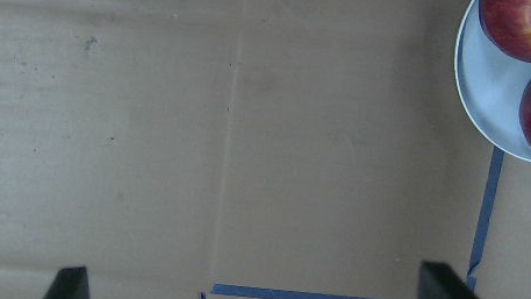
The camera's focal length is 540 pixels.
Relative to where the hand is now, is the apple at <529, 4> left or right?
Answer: Right
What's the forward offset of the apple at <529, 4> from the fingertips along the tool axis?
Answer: 22.5 centimeters
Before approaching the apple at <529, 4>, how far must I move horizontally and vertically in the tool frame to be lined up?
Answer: Right 20.8 centimeters, then up 8.8 centimeters
